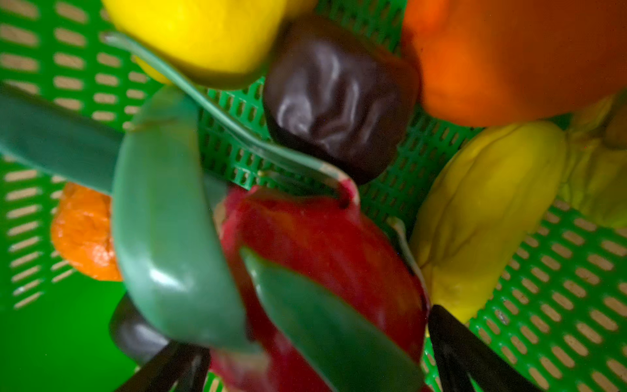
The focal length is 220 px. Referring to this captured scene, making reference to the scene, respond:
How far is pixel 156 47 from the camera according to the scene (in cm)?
6.5

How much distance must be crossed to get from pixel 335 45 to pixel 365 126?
0.026m

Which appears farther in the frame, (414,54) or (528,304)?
(528,304)

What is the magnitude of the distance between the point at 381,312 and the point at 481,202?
64 mm

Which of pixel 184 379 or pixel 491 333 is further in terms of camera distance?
pixel 491 333

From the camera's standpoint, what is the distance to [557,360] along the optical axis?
0.316 ft

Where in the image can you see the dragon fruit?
(322, 244)

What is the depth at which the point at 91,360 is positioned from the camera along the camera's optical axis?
0.370 ft

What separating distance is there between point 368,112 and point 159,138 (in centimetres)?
6.6

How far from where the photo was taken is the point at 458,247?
0.104 metres

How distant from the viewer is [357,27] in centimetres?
10.9

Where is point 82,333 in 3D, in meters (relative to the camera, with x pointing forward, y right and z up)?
(0.112, -0.122, -0.067)

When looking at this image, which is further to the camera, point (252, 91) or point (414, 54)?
point (252, 91)

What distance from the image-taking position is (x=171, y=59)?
0.067 meters

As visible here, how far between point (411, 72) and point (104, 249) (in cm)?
13.5

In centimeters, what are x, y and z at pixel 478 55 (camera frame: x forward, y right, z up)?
(7.0, 5.1, 4.1)

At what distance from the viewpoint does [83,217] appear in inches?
3.32

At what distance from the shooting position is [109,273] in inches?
3.66
